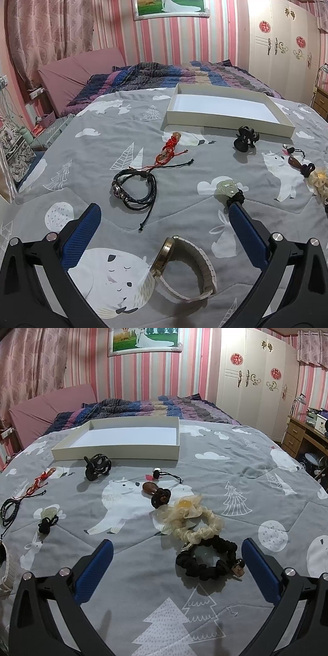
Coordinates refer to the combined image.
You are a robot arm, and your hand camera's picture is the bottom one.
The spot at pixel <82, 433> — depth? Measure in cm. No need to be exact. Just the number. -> 45
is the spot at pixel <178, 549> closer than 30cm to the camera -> yes
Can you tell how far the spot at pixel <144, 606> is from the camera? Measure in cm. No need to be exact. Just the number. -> 12
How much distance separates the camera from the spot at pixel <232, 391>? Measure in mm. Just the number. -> 1887
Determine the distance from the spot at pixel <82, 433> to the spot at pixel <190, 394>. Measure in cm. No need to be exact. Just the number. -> 274
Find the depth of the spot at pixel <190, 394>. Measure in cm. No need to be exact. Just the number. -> 250
